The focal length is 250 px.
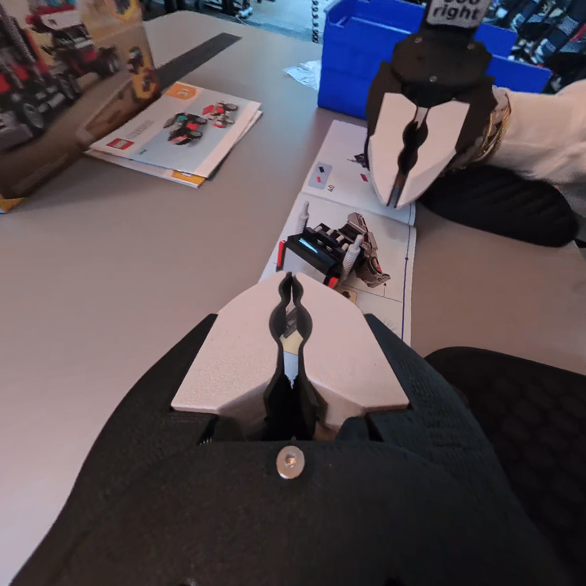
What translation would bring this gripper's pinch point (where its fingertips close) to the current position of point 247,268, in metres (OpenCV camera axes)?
(-0.037, -0.011, 0.062)

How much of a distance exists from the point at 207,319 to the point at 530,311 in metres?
0.274

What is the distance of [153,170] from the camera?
0.255 meters

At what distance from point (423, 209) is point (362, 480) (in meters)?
0.300

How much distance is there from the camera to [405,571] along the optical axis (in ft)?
0.122

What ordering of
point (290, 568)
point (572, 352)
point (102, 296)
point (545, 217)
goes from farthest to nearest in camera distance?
point (545, 217), point (572, 352), point (102, 296), point (290, 568)

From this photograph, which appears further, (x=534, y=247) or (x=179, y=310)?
(x=534, y=247)

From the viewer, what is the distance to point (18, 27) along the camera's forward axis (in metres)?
0.180

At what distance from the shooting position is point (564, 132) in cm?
24.6

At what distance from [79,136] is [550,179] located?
1.668 ft

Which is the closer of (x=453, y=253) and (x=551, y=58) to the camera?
(x=453, y=253)

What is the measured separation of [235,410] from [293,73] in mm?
586

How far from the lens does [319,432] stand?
14.7 centimetres

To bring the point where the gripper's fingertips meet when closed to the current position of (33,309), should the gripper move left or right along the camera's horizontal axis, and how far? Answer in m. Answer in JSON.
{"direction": "left", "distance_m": 0.173}

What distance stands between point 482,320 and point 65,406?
11.73 inches

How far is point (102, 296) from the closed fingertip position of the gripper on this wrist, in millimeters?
140

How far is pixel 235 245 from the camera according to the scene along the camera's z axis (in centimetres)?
21.7

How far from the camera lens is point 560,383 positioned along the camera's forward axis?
16.2 centimetres

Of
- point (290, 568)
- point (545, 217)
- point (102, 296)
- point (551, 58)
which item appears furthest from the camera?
point (551, 58)

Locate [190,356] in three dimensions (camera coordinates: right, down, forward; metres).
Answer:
(-0.032, 0.020, 0.078)

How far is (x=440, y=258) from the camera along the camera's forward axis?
9.46 inches

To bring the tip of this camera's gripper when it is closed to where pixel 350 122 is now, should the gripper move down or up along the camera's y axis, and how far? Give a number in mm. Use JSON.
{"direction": "up", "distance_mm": 252}

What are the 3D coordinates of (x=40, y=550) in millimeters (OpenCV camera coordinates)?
(-43, 44, 42)

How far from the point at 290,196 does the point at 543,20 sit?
15.140ft

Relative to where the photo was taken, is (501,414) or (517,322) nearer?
(501,414)

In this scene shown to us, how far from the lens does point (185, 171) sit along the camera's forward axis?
10.15 inches

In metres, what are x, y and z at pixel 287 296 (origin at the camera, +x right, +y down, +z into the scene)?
(-0.003, 0.002, 0.122)
